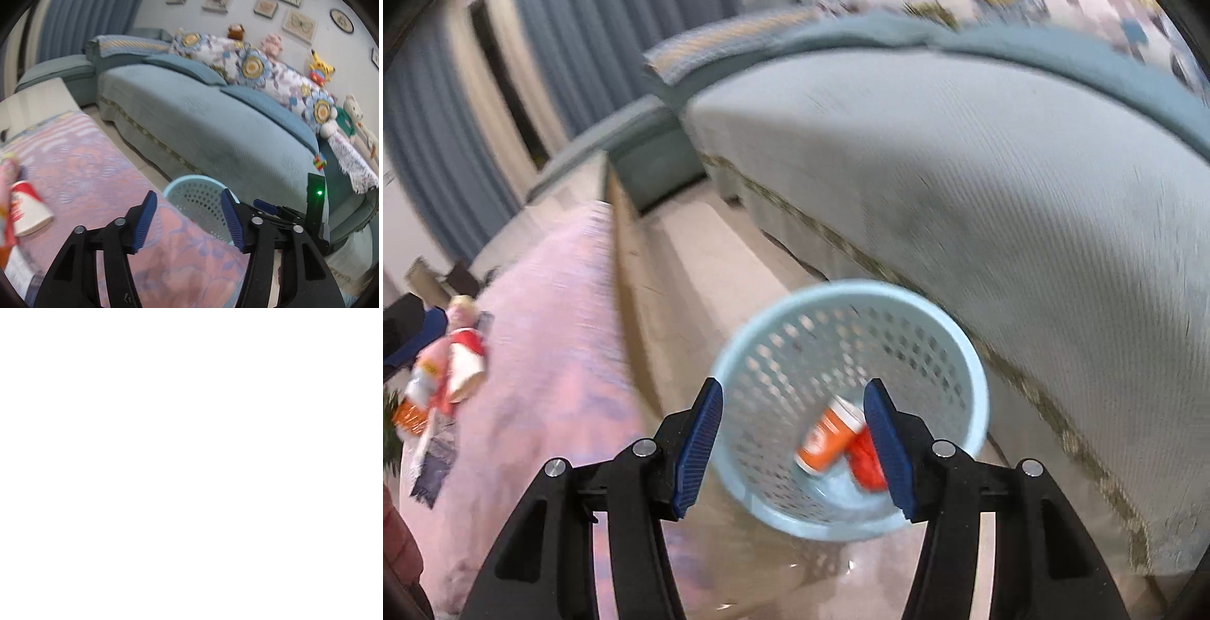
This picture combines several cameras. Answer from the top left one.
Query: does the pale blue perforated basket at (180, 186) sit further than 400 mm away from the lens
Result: Yes
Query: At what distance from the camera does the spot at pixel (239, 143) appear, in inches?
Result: Close to 18.0 in.
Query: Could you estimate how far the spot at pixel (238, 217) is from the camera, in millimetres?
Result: 82 mm from the camera.
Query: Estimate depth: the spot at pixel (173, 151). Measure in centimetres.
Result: Maybe 62.7 cm.
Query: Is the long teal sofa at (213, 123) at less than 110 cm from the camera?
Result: Yes
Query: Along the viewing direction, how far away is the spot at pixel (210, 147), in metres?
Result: Around 0.511 m.
